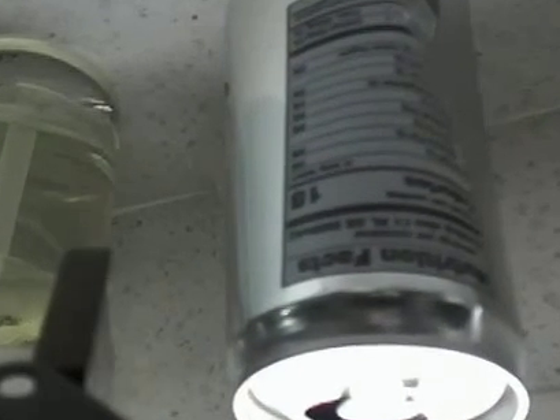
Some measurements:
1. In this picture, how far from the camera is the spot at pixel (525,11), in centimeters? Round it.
32 centimetres
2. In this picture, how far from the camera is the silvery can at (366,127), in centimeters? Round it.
20 centimetres
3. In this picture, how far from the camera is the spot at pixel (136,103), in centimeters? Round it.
36 centimetres
